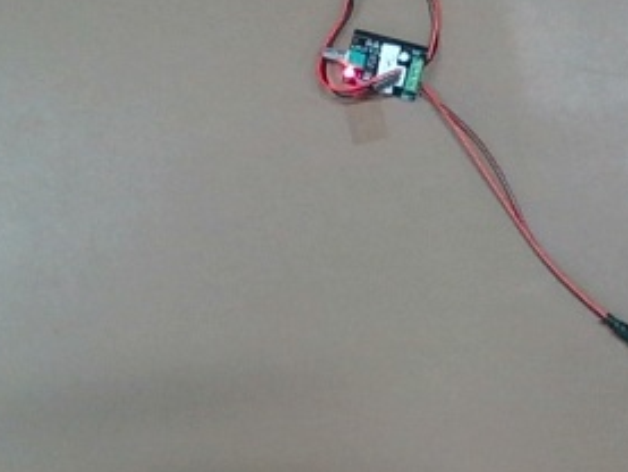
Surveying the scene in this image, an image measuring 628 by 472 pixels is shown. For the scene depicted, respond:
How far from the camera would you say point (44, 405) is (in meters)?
0.618

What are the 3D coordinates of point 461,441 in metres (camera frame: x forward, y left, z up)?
(0.573, -0.098, -0.137)

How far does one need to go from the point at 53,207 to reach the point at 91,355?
0.102 m

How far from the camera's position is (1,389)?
623mm

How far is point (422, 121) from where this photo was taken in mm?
572

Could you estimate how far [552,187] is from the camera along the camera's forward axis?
0.560 m

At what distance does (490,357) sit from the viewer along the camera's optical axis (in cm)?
56.9

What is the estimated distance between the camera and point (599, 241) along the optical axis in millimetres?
556

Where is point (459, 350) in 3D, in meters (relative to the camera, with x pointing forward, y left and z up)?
(0.572, -0.096, -0.076)

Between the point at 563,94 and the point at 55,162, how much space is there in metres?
0.339

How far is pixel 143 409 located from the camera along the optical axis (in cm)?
60.7

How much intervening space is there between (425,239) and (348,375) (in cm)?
10.4

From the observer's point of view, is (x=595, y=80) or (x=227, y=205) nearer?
(x=595, y=80)

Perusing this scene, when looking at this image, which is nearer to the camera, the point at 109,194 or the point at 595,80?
the point at 595,80

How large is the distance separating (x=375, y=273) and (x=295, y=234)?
0.058m

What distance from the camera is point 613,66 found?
55.2cm

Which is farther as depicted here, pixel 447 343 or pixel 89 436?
pixel 89 436

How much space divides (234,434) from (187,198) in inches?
6.35

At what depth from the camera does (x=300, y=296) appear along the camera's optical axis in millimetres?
588

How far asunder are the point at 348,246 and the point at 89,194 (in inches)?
6.97

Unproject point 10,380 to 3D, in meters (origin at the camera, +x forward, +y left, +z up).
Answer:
(0.621, 0.206, -0.099)
